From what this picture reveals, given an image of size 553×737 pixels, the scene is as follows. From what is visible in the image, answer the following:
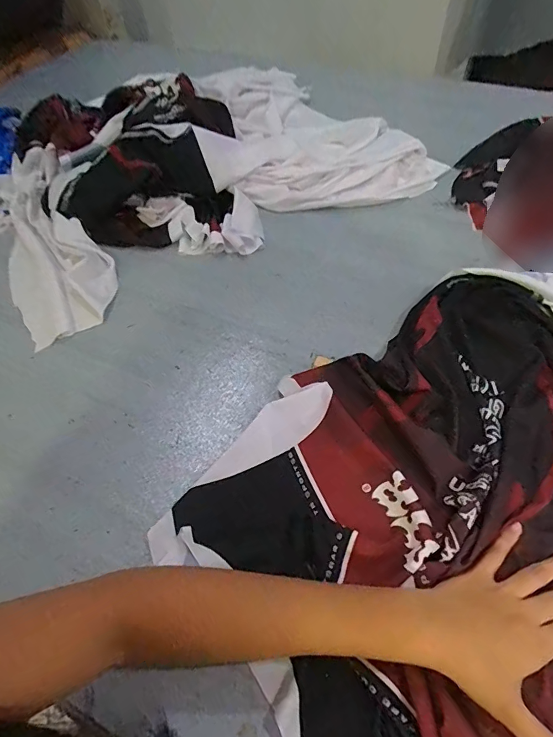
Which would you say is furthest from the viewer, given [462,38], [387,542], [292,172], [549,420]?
[462,38]

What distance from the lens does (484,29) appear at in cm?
167.3

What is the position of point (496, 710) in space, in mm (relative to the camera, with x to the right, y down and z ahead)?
(143, 222, 276)

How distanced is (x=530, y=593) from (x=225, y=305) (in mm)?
428

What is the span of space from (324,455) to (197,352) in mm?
198

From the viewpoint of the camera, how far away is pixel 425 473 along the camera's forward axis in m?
0.40

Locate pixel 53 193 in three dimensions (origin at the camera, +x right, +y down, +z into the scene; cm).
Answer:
(-31.9, -25.1, 60.6)

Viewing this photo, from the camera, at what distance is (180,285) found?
575 mm

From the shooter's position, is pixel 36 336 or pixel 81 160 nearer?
pixel 36 336

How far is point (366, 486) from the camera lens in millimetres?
396

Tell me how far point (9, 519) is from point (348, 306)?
1.410 ft

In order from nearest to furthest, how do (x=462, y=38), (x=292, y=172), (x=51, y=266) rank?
(x=51, y=266), (x=292, y=172), (x=462, y=38)

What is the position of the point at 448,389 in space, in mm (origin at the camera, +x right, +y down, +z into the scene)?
(178, 22, 438)

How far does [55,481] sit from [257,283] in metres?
0.33

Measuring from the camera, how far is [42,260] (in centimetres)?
61.1

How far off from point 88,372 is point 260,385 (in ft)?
0.68

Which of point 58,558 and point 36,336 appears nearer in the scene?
point 58,558

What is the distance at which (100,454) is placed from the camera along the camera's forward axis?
0.43 meters

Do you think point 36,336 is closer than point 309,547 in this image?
No

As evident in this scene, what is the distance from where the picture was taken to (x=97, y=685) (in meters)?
0.32

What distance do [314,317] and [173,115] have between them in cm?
43.7

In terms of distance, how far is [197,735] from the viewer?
0.29 meters

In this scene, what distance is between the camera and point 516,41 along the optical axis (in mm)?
1618
